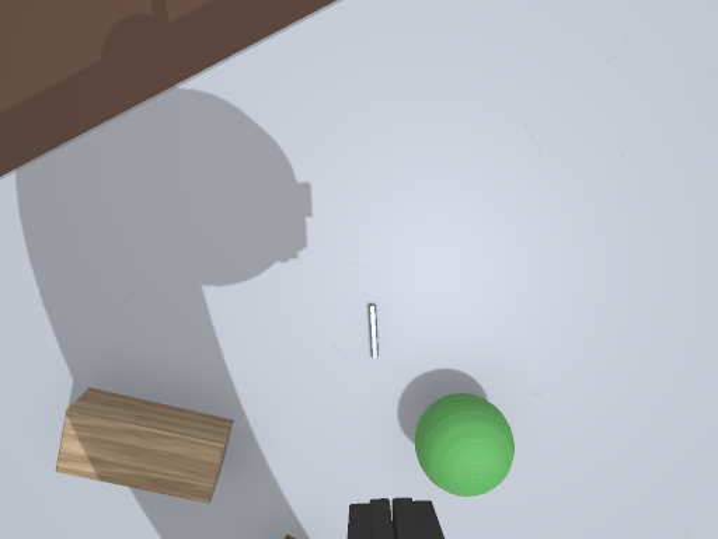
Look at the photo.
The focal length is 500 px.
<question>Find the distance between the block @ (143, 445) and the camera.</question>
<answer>28.2cm</answer>
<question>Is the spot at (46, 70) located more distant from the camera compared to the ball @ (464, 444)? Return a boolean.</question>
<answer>true</answer>
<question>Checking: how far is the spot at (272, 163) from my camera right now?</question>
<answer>28.0cm</answer>
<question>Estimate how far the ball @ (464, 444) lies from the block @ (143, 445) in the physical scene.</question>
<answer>17.8cm</answer>
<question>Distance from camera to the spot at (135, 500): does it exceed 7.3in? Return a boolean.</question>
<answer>true</answer>
